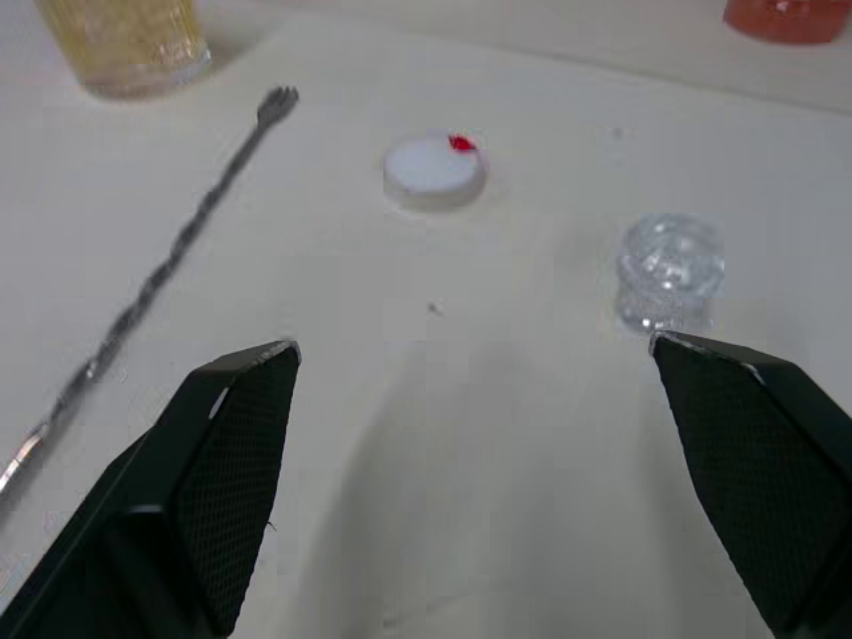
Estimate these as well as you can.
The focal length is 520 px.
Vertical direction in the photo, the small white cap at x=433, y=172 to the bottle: up.
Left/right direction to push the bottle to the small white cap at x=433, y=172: left.
